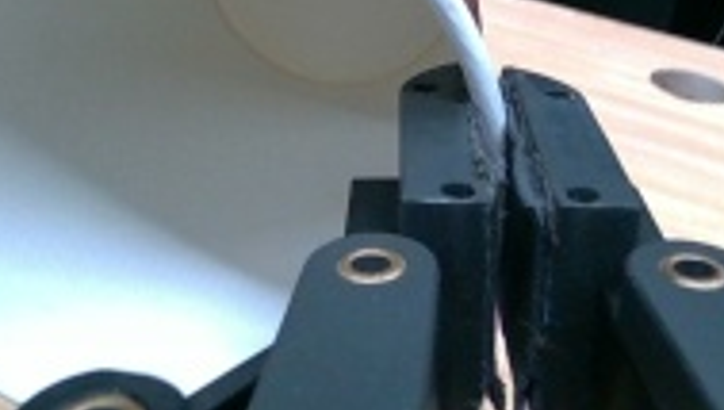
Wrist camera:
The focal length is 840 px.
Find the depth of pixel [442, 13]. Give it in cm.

Around 8.8 centimetres.

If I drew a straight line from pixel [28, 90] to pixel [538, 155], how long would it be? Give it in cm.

Around 11.2 centimetres.

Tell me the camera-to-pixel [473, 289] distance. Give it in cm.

Around 8.1 centimetres.

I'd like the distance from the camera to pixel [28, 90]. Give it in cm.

Around 16.2 centimetres.

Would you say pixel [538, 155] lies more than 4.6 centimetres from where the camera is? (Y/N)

Y.

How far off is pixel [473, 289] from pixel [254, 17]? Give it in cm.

Around 12.5 centimetres.

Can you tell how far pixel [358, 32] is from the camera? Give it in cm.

Around 18.5 centimetres.

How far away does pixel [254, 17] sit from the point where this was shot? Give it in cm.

Around 18.9 centimetres.

